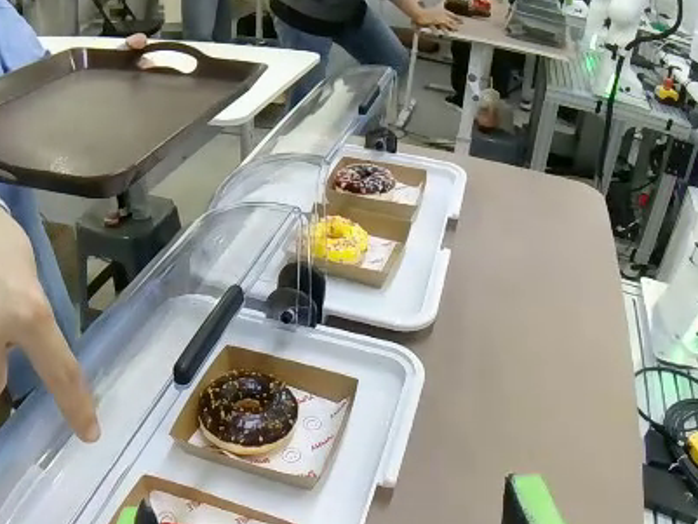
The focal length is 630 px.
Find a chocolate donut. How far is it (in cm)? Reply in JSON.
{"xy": [248, 409], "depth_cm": 57.6}
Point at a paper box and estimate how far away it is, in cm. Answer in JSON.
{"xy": [324, 392], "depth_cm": 61.8}
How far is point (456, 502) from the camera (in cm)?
53.5
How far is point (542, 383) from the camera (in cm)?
65.4
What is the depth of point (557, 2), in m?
2.261
